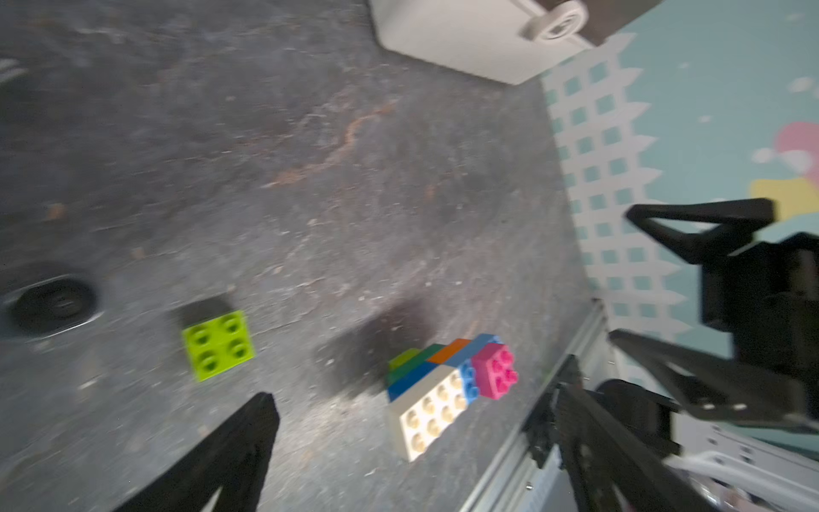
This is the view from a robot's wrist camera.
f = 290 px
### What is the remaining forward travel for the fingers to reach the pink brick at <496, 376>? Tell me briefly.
Around 10.7 cm to go.

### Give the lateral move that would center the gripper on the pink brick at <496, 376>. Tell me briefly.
6.9 cm right or so.

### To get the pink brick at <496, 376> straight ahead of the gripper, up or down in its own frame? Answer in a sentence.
Move down.

